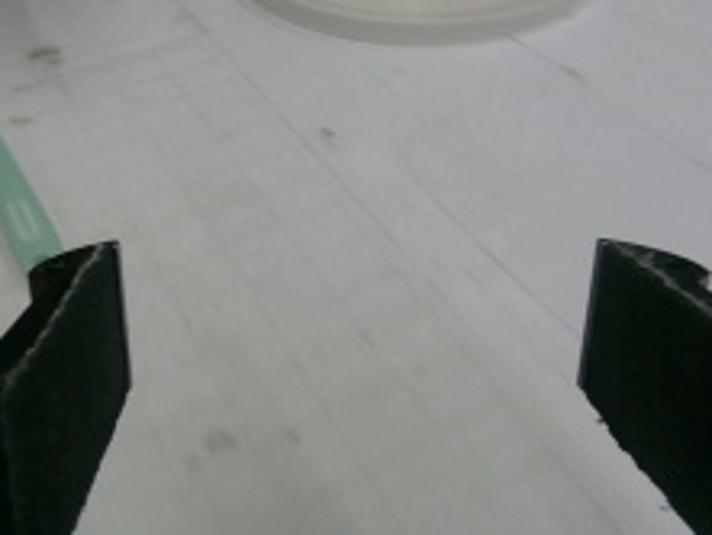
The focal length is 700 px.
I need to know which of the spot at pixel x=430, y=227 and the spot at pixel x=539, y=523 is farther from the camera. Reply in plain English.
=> The farther one is the spot at pixel x=430, y=227.
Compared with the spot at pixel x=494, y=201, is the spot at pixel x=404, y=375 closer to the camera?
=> Yes
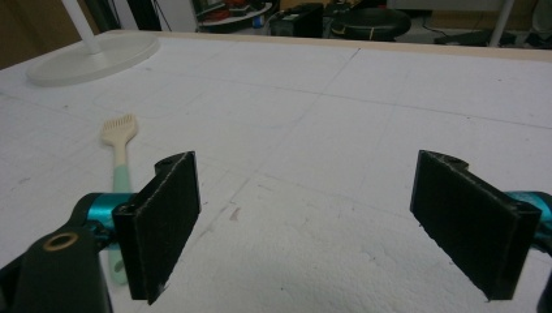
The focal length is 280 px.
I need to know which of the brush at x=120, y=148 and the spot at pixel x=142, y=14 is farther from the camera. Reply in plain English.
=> The farther one is the spot at pixel x=142, y=14.
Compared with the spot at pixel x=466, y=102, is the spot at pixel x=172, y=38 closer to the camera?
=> No
